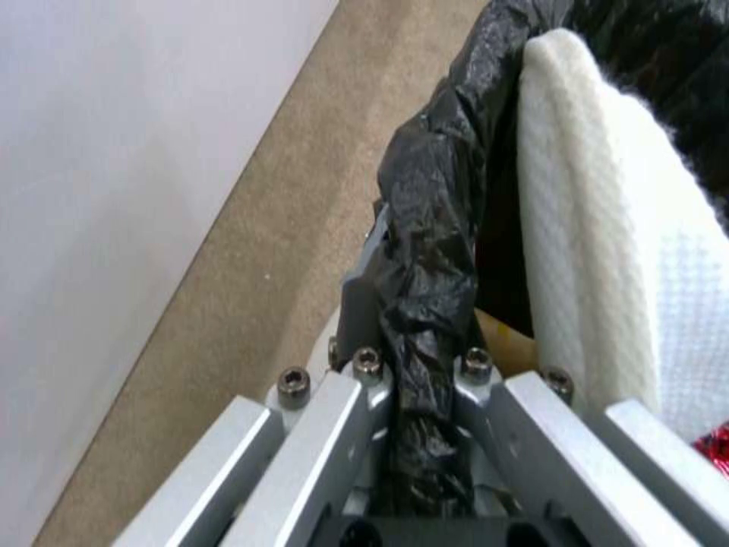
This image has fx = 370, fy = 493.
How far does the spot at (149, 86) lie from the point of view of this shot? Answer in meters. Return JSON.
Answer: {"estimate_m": 0.33}
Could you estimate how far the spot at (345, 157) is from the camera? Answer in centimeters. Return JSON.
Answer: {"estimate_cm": 63}
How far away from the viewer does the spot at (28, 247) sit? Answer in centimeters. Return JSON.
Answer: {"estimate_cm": 27}
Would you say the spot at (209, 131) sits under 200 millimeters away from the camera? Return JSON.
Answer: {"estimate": false}
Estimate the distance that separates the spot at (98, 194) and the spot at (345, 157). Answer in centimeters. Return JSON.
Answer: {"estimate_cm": 38}
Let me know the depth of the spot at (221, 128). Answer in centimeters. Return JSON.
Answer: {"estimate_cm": 47}
